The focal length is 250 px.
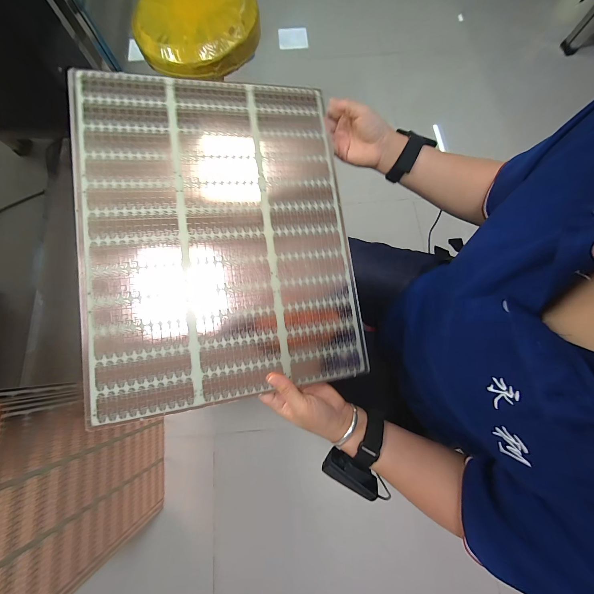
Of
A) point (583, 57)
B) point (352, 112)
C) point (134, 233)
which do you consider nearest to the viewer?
point (134, 233)

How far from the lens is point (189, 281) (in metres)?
0.316

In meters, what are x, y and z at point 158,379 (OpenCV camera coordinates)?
(-0.163, 0.097, 0.294)

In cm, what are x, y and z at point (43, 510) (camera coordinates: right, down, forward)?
(-46.2, 38.9, 45.4)

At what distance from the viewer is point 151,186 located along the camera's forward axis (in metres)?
0.322

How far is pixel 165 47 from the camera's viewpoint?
587 millimetres

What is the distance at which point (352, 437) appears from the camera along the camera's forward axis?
1.044 ft

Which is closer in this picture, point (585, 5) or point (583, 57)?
point (585, 5)

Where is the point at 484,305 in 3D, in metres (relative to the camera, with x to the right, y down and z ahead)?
(0.183, 0.008, 0.244)

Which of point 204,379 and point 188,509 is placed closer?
point 204,379

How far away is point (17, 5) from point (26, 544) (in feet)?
4.018

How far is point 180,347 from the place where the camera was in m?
0.306

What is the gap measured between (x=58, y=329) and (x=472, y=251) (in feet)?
4.248

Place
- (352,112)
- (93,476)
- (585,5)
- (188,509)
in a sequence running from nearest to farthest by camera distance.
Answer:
(352,112)
(93,476)
(188,509)
(585,5)

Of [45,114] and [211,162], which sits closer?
[211,162]

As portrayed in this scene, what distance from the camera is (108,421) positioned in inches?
10.86

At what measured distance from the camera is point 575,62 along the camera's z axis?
4.019 ft

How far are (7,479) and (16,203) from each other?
110.5 centimetres

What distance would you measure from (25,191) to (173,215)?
3.976ft

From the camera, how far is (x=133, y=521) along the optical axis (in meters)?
0.639

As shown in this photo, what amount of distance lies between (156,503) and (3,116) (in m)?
1.389

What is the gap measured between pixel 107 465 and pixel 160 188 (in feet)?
2.182

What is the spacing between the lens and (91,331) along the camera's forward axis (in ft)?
0.940
